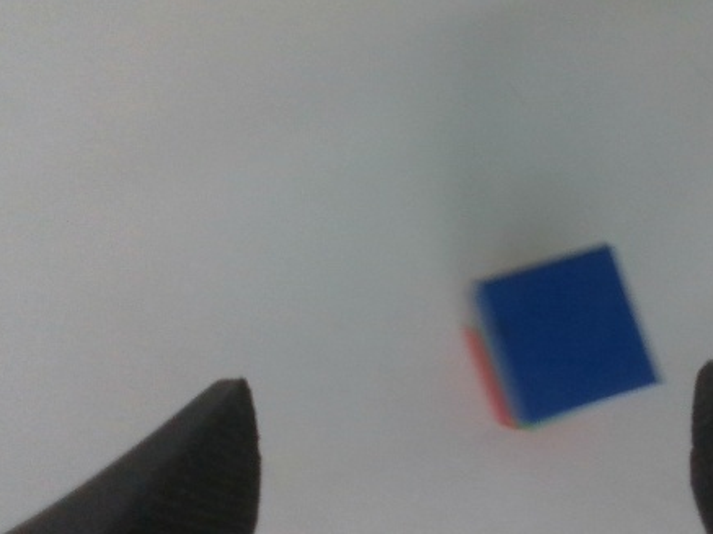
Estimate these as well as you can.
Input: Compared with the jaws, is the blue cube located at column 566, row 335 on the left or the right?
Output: Right.
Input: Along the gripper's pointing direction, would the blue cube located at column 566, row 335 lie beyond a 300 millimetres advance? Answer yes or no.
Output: No.
